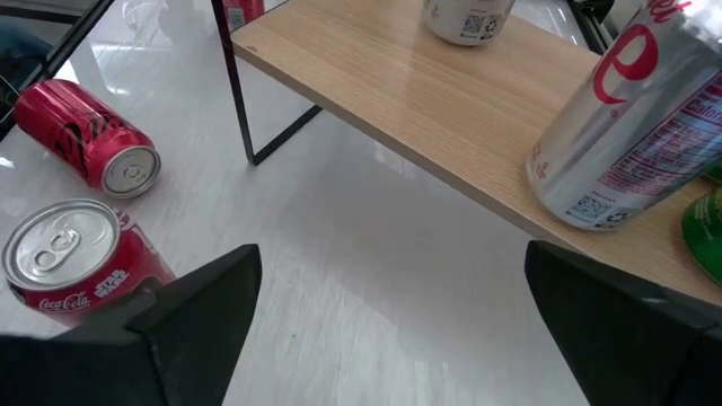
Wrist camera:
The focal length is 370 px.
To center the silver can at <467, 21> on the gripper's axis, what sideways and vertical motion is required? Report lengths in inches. 2.6 in to the right and 3.4 in up.
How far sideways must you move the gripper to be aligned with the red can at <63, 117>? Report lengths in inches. 10.4 in to the left.
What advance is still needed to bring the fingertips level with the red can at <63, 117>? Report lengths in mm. About 219 mm.
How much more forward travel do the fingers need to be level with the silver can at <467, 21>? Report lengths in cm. About 20.2 cm.
